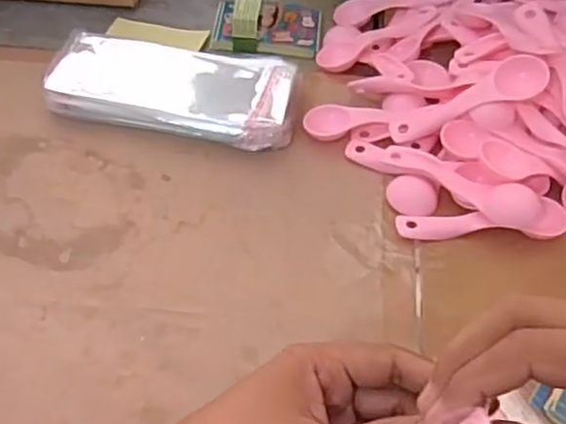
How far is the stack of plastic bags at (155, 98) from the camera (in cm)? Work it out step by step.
Endpoints: (43, 80), (292, 113)
Physical size ≈ 19.8 cm
Size in pixels = √((292 − 43)² + (113 − 80)²) = 251 px
Focal length ≈ 660 px
Distance from the camera = focal length × physical size / size in pixels = 660 × 19.8 / 251 = 52.1 cm
